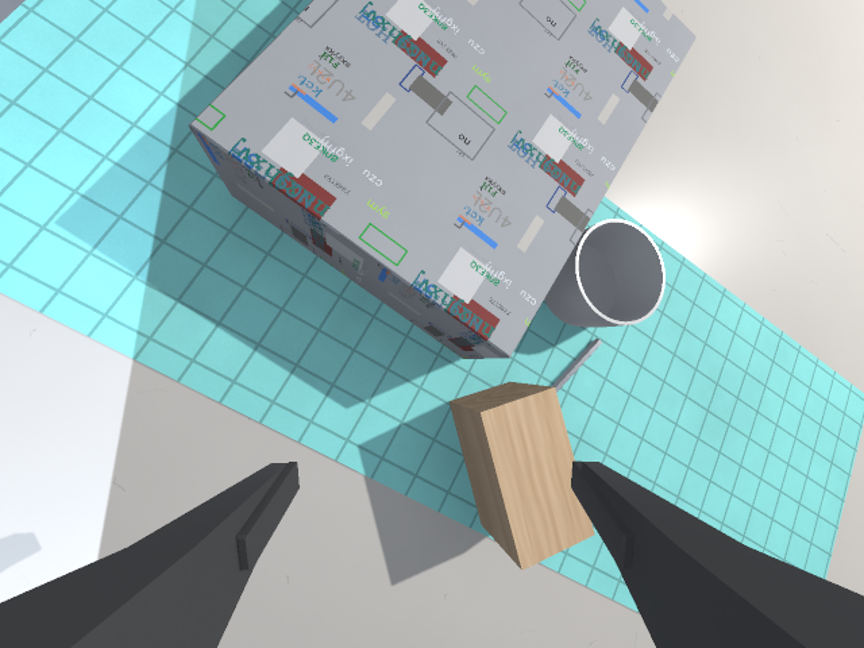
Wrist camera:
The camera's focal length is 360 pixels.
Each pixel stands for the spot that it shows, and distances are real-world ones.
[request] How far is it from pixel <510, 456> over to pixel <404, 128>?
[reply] 0.137 m.
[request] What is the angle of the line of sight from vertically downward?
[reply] 16°.
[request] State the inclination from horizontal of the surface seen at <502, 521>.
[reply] 89°.
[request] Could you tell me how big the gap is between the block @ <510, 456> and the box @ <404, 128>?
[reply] 0.019 m.
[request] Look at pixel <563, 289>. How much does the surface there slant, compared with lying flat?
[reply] 88°.
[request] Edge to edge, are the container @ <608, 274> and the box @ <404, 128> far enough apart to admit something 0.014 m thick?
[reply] No.
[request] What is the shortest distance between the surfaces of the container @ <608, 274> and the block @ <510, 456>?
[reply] 0.045 m.
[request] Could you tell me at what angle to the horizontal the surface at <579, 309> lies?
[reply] 88°.
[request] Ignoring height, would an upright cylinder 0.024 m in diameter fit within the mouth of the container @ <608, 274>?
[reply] Yes.
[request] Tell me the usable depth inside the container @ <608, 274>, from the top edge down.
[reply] 0.030 m.
